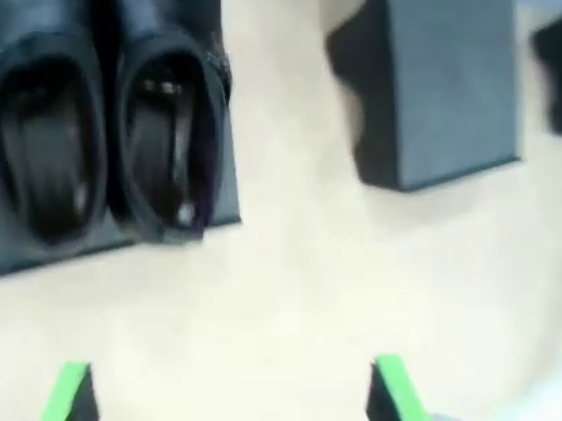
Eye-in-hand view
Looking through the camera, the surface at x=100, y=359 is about 389 mm away.
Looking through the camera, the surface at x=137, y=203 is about 262 mm away.
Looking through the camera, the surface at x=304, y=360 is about 479 mm away.
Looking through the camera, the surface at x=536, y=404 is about 864 mm away.
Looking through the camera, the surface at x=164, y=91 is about 280 mm away.
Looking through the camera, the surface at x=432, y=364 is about 562 mm away.
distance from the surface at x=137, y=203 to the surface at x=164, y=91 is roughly 70 mm
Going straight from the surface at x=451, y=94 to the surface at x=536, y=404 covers 733 mm.
